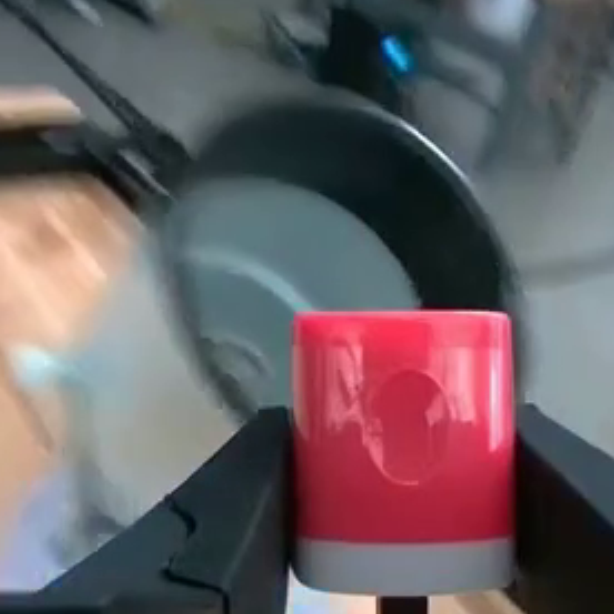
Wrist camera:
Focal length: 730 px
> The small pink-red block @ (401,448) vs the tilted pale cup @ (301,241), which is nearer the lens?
small pink-red block
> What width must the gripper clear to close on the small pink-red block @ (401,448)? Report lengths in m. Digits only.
0.028
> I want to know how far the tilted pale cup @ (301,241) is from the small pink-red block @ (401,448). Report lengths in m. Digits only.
0.144
